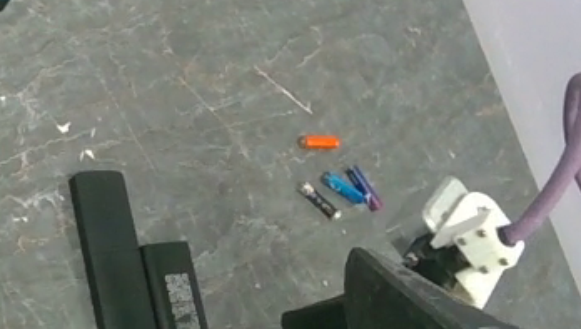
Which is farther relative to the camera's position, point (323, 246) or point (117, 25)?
point (323, 246)

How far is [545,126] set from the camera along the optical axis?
0.917 m

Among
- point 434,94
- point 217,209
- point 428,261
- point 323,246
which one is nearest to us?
point 428,261

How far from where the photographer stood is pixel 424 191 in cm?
73.7

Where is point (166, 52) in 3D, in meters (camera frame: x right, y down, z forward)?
(-0.099, -0.089, 0.566)

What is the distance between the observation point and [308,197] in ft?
2.020

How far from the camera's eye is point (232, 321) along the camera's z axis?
1.680 feet

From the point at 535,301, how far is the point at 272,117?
0.360 metres

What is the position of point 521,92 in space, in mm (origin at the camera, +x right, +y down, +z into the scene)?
(267, -85, 930)

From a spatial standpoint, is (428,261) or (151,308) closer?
(428,261)

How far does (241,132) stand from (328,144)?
0.094 m

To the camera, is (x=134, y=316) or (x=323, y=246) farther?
(x=323, y=246)

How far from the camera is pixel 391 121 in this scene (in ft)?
2.431

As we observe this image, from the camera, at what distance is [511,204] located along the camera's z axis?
840 mm

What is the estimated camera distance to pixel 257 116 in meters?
0.612

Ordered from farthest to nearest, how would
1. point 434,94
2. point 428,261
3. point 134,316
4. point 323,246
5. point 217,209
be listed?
point 434,94 → point 323,246 → point 217,209 → point 134,316 → point 428,261

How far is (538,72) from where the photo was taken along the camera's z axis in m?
0.930

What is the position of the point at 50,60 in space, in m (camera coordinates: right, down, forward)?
(-0.168, -0.073, 0.486)

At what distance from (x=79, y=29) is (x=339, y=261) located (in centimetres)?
28.1

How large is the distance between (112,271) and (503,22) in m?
0.674

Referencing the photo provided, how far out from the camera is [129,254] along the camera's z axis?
460 mm

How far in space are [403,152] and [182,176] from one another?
0.276 meters

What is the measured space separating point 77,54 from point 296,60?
233mm
